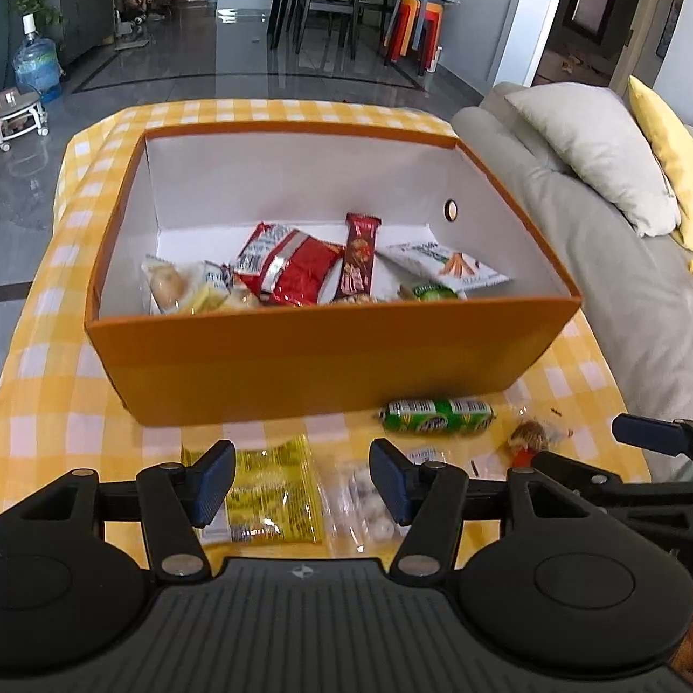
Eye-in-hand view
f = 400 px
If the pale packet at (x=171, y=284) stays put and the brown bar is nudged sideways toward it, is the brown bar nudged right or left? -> left
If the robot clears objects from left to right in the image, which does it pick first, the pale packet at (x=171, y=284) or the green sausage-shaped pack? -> the pale packet
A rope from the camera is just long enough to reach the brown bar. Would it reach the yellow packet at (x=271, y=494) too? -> yes
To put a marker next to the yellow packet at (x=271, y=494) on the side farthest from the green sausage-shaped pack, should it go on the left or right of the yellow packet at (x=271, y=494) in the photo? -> left
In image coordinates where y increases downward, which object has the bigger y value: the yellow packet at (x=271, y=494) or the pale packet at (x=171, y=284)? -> the yellow packet
